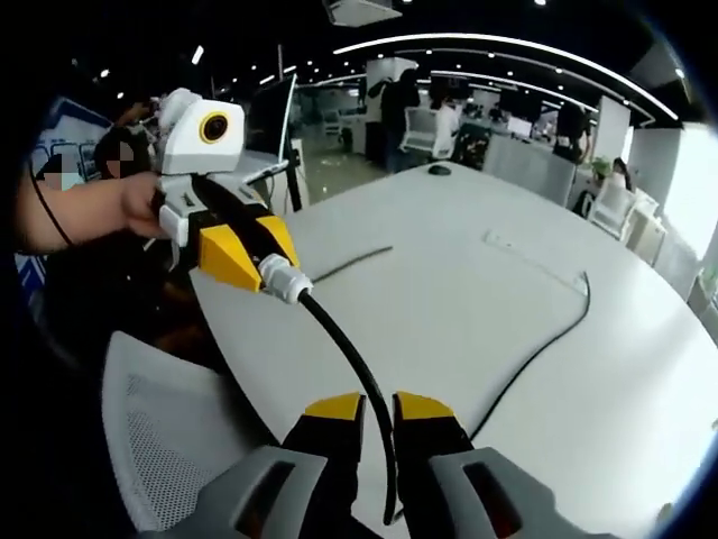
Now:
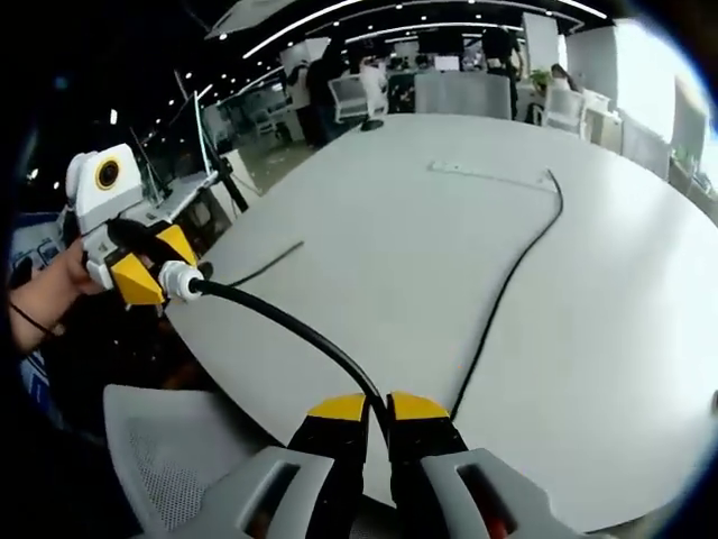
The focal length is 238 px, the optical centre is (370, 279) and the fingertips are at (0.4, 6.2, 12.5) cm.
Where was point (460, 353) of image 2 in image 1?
[474, 408]
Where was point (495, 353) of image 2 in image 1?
[500, 419]
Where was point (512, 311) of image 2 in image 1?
[522, 390]
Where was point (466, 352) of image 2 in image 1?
[478, 409]
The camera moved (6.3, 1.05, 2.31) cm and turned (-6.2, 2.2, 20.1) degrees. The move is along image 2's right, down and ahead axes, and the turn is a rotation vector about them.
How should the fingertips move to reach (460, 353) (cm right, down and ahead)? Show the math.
Match in image 1: (474, 408)
Lens distortion: too large to triangulate
Depth ≈ 23.6 cm
Right of the camera ≈ 9.8 cm
Down from the camera ≈ 8.0 cm
Offset = (right, down, depth) − fingertips = (9.8, 8.0, 23.6) − (0.4, 6.2, 12.5) = (9.4, 1.8, 11.1) cm
Between the fingers? no
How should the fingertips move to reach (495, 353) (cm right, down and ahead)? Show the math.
Match in image 1: (500, 419)
Lens distortion: too large to triangulate
Depth ≈ 22.5 cm
Right of the camera ≈ 13.7 cm
Down from the camera ≈ 8.1 cm
Offset = (right, down, depth) − fingertips = (13.7, 8.1, 22.5) − (0.4, 6.2, 12.5) = (13.3, 1.9, 10.0) cm
Between the fingers? no
